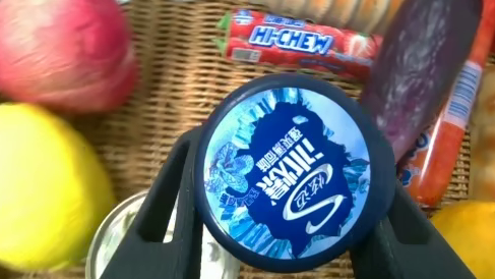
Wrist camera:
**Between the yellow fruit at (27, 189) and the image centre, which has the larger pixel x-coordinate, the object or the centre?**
The centre.

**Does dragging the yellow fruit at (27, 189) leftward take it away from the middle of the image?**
Yes.

